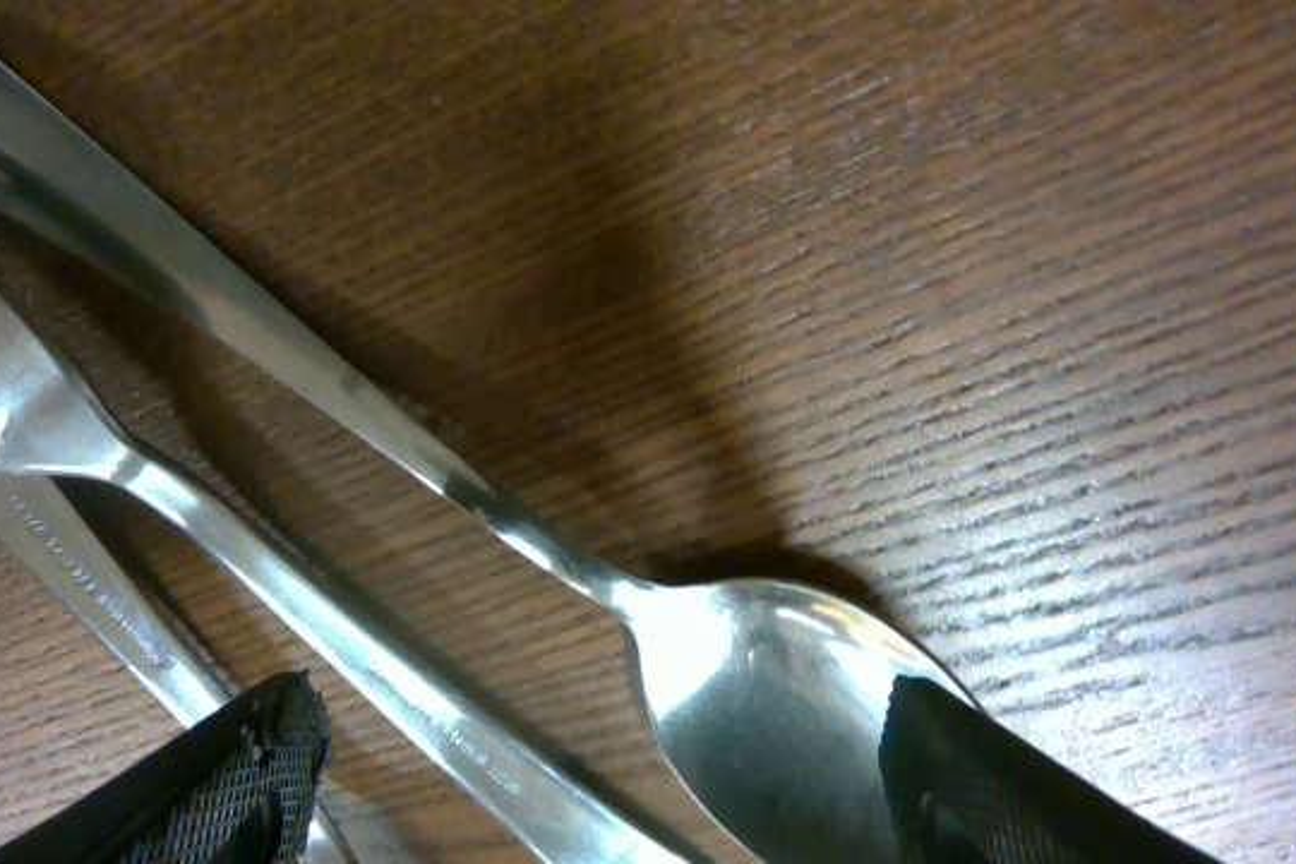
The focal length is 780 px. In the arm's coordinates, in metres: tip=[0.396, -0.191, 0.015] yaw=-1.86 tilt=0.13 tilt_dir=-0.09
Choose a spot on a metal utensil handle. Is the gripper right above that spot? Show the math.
Metal utensil handle: at (570, 829)
Going straight down, the gripper lands at: (597, 614)
Offset right in the image ≈ -0.005 m
Offset up in the image ≈ -0.042 m
Image right, in the arm's axes = (cos(yaw), sin(yaw)) = (cos(-1.86), sin(-1.86)) = (-0.285, -0.958)
Image up, in the arm's axes = (-sin(yaw), cos(yaw)) = (0.958, -0.285)
Move = offset right × image right + offset up × image up = -0.005 × (-0.285, -0.958) + (-0.042) × (0.958, -0.285) = (-0.039, 0.017) m
Target = tip + move = (0.396, -0.191) + (-0.039, 0.017) = (0.357, -0.174) m
Distance to move = √((-0.039)² + 0.017²) = 0.043 m
Lined up (within 0.02 m)? 0.043 ≥ 0.02, so no
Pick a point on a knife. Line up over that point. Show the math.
Knife: at (20, 505)
Going straight down, the gripper lands at: (597, 614)
Offset right in the image ≈ -0.086 m
Offset up in the image ≈ 0.017 m
Image right, in the arm's axes = (cos(yaw), sin(yaw)) = (cos(-1.86), sin(-1.86)) = (-0.285, -0.958)
Image up, in the arm's axes = (-sin(yaw), cos(yaw)) = (0.958, -0.285)
Move = offset right × image right + offset up × image up = -0.086 × (-0.285, -0.958) + 0.017 × (0.958, -0.285) = (0.041, 0.078) m
Target = tip + move = (0.396, -0.191) + (0.041, 0.078) = (0.437, -0.113) m
Distance to move = √(0.041² + 0.078²) = 0.088 m
Lined up before the move (within 0.02 m)? 0.088 ≥ 0.02, so no
